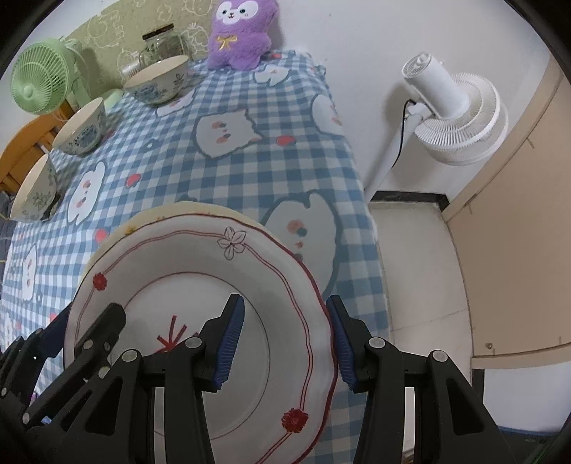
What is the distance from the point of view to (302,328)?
0.101 meters

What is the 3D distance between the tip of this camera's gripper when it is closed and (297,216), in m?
0.088

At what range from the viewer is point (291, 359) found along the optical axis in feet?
0.327

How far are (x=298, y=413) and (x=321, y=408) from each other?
12 millimetres

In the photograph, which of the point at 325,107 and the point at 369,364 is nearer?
the point at 369,364

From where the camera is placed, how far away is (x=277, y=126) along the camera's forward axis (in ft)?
0.800

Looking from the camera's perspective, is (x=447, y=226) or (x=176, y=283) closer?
(x=176, y=283)

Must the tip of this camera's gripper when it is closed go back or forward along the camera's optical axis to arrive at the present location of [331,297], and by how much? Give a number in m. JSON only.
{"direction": "back", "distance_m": 0.022}

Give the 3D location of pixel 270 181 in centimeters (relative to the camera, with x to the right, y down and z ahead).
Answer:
(-1.3, -6.2, 20.7)

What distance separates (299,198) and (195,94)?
28.1cm

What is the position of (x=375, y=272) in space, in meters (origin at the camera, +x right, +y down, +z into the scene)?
(0.076, 0.023, 0.171)

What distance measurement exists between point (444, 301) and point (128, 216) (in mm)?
1206

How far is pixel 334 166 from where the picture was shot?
0.704 ft

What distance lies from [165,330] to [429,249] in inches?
46.18

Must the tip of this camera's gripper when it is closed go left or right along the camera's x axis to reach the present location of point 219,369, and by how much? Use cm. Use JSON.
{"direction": "left", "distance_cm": 2.5}

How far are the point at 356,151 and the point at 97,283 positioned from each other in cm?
82.6

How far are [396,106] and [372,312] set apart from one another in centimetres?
66.5

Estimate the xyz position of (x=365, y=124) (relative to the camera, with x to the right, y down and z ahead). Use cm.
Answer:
(26.5, -39.5, 60.4)

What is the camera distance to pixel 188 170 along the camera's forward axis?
8.50 inches

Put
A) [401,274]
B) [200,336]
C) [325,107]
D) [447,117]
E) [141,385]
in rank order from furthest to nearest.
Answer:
[401,274]
[447,117]
[325,107]
[200,336]
[141,385]

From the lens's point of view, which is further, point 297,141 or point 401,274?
point 401,274

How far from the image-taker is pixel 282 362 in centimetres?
10.4

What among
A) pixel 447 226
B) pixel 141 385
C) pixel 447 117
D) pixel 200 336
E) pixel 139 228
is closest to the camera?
pixel 141 385

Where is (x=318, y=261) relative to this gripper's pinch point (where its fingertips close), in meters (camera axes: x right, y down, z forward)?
(0.026, -0.024, 0.045)

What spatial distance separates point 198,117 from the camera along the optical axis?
0.256 meters

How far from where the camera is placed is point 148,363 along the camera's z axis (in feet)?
0.211

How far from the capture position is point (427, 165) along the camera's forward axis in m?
0.775
